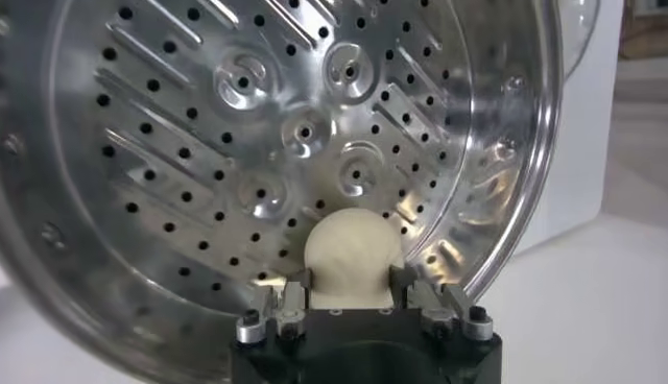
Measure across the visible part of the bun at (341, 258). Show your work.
True span ~ 6.8 cm
Edges: (304, 258), (401, 258)
Apparent span = 401 - 304 = 97 px
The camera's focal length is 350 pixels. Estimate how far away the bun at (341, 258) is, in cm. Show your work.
Distance from the camera = focal length * true span / apparent span = 350 * 6.8 / 97 = 24.5 cm
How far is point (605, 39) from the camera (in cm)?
51.2
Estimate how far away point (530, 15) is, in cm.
19.7
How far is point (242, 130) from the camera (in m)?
0.219
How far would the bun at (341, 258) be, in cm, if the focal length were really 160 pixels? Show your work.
Distance from the camera = focal length * true span / apparent span = 160 * 6.8 / 97 = 11.2 cm
